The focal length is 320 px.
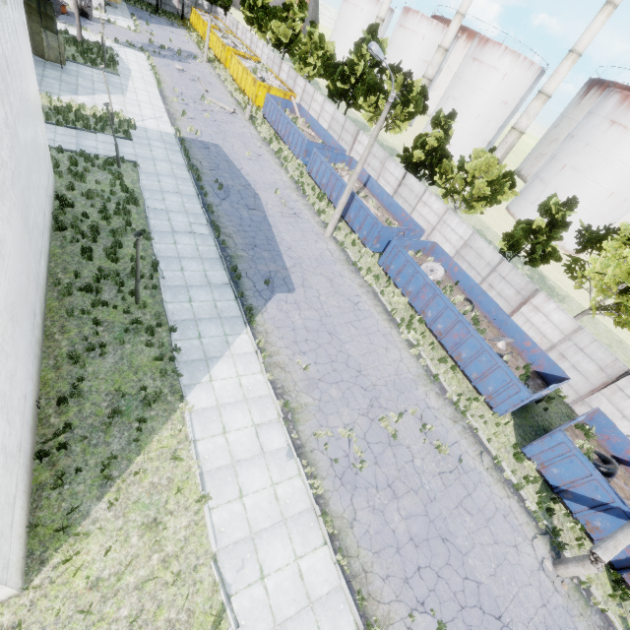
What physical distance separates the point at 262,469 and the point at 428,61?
270 feet

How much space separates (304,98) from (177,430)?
147ft

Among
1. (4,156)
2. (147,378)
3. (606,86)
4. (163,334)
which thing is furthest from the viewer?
(606,86)

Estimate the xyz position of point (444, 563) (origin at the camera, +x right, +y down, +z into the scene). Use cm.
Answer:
(416, 799, 1012)

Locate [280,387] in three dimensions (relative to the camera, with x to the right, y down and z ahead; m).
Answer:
(-1.37, 2.83, 12.32)

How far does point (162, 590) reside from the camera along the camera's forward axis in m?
7.38

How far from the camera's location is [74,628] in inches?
257

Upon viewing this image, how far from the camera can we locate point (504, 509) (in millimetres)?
12344

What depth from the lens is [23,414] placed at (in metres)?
7.50

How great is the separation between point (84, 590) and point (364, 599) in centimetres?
676

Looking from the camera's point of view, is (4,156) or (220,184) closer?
(4,156)

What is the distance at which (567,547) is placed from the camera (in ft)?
40.1

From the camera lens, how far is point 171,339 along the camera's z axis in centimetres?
1183

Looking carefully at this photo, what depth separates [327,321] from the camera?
52.5ft

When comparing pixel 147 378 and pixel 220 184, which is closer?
pixel 147 378

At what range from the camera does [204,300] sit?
1390 cm

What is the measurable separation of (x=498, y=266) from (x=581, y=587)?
17.1 m

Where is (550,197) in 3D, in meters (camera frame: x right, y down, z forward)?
(17.42, -8.69, 23.28)

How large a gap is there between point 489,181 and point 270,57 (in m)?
41.9

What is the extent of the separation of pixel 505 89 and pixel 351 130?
3629 cm

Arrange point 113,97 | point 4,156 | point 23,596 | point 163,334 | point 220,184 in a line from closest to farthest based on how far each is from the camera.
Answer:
point 23,596 → point 4,156 → point 163,334 → point 220,184 → point 113,97

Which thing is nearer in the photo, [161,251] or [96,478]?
[96,478]

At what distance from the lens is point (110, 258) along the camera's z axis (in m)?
13.2
